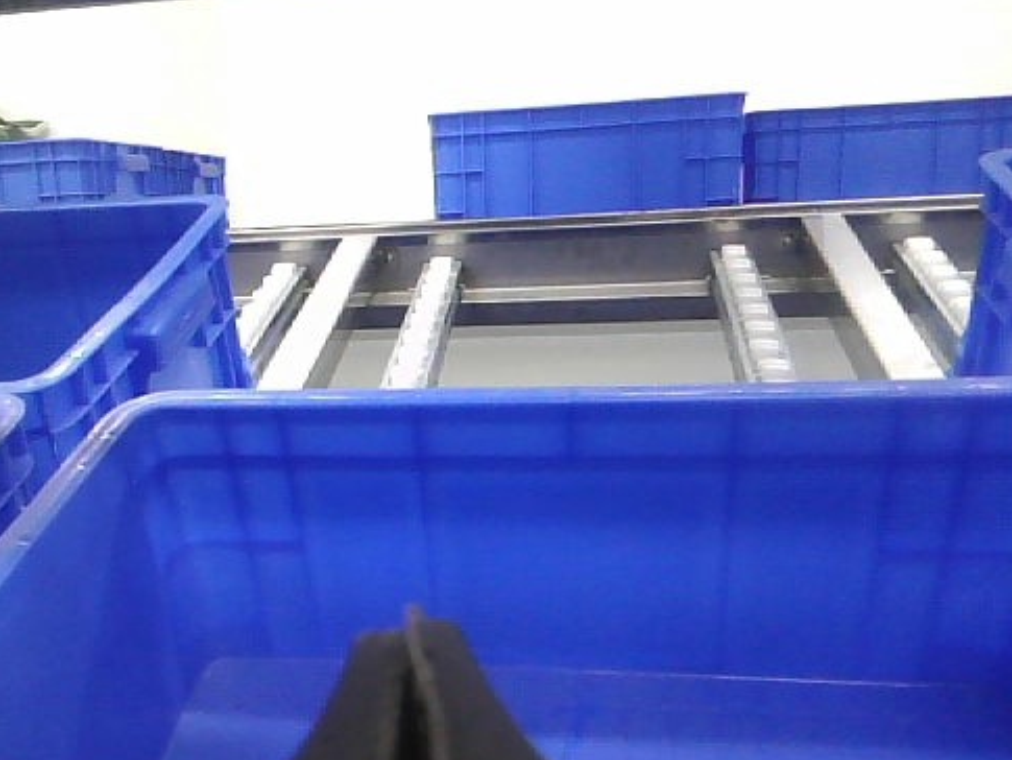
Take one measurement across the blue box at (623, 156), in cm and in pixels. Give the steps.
True size ≈ 42.4 cm
Edges: (434, 169), (742, 148)
Size in the image = sqrt((742 - 434)^2 + (169 - 148)^2) = 309 px
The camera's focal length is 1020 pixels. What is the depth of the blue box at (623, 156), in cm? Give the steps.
Depth = focal length * true size / size in the image = 1020 * 42.4 / 309 = 140.0 cm
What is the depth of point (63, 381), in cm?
53.3
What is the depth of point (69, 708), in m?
0.420
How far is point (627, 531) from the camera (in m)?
0.479
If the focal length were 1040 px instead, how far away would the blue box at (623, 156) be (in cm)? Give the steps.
Depth = focal length * true size / size in the image = 1040 * 42.4 / 309 = 142.7 cm
